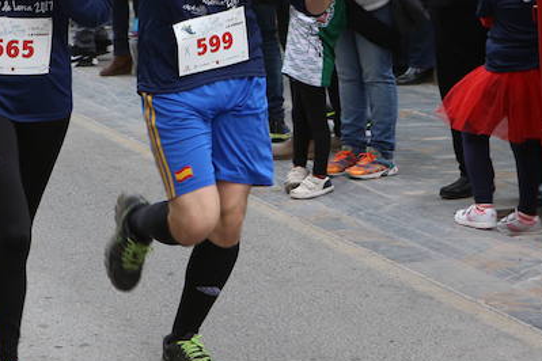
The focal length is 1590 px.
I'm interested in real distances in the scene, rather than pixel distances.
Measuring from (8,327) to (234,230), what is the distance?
2.55 ft

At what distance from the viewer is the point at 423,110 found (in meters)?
10.1

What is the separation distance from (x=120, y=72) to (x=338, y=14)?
12.2ft

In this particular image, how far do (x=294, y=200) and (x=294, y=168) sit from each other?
0.95 feet

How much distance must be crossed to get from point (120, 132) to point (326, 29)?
1.95 m

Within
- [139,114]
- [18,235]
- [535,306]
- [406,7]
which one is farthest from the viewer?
[139,114]

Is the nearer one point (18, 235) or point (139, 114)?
point (18, 235)

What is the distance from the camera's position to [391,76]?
315 inches

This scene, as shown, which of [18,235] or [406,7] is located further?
[406,7]

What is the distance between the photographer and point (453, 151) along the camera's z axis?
29.2ft

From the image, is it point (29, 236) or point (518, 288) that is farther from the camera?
point (518, 288)

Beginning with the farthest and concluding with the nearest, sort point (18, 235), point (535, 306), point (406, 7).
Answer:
point (406, 7) → point (535, 306) → point (18, 235)

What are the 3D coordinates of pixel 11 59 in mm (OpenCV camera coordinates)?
(-790, -370, 4804)

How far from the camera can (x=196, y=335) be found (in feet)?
17.2

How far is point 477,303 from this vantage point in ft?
20.1

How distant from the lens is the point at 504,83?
705cm

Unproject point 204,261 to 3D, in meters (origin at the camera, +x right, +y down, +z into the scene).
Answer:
(-0.21, 0.26, 5.12)

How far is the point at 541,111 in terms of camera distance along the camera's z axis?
694 cm

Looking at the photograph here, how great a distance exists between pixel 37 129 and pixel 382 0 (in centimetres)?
317

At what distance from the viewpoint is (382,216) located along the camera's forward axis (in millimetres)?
7456

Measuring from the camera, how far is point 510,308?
6.04 meters

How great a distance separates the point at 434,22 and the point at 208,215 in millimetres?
3251

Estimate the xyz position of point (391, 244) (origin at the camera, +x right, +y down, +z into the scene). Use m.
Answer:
(0.53, 0.28, 6.97)
